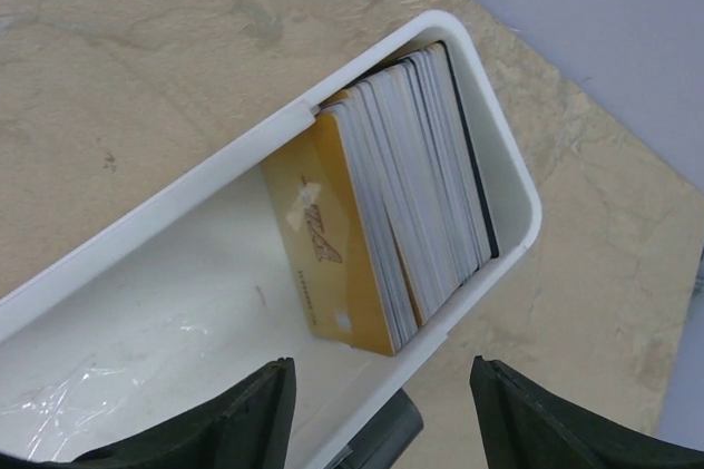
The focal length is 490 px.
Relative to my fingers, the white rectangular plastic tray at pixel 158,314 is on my left.
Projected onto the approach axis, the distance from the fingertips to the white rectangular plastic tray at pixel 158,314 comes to 34mm.
